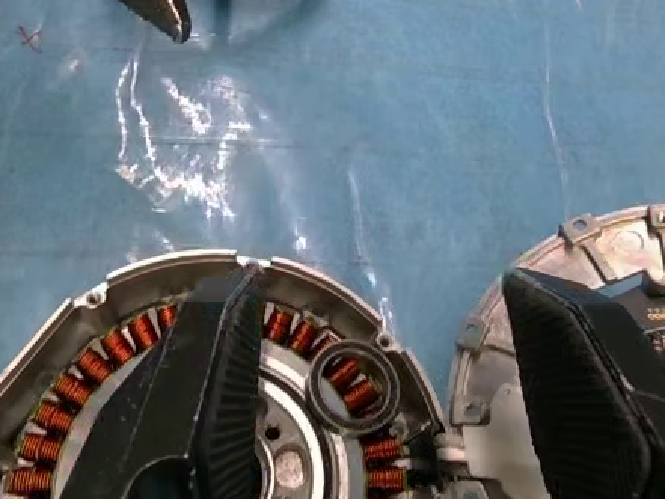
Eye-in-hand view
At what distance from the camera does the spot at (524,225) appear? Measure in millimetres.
about 192mm
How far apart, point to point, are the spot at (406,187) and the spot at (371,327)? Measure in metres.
about 0.070m
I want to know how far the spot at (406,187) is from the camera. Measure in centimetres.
about 18.9cm
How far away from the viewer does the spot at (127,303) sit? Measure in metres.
about 0.126m
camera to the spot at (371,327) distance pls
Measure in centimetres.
about 13.1cm
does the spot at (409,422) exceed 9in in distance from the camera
no
